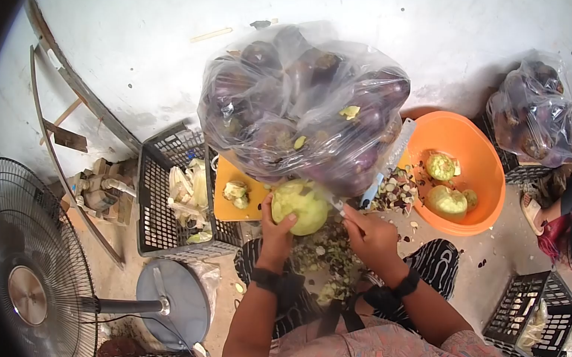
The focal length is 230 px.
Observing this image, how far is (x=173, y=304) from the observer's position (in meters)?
0.748

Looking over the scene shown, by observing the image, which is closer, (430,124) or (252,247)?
(252,247)

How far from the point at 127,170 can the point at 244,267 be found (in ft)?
3.605

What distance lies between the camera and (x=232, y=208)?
634mm

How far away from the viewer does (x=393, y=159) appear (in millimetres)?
596

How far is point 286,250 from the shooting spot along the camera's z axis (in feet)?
1.381

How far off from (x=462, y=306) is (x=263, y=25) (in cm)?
122.5

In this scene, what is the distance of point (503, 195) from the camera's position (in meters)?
0.569

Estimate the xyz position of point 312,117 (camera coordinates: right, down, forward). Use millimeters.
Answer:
(47, -114, 417)

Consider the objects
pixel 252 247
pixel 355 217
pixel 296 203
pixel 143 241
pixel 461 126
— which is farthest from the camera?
pixel 461 126

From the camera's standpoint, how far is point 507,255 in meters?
0.616

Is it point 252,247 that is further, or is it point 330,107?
point 252,247

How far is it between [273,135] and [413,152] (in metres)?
0.737

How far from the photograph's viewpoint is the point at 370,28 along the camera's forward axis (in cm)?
54.1

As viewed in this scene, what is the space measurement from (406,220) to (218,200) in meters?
0.697

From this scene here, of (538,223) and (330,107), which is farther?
(538,223)

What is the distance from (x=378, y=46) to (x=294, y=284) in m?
0.713

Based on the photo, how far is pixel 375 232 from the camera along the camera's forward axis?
32.2 centimetres

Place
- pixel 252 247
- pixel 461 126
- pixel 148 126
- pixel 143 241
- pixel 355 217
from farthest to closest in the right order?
pixel 148 126 → pixel 461 126 → pixel 143 241 → pixel 252 247 → pixel 355 217

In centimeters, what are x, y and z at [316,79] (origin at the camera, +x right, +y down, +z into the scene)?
(7.0, -25.1, 53.9)

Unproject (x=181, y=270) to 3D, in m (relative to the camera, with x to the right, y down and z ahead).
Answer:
(-0.444, 0.368, 0.814)

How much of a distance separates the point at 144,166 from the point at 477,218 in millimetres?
1332

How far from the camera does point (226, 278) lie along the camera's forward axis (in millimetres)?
840
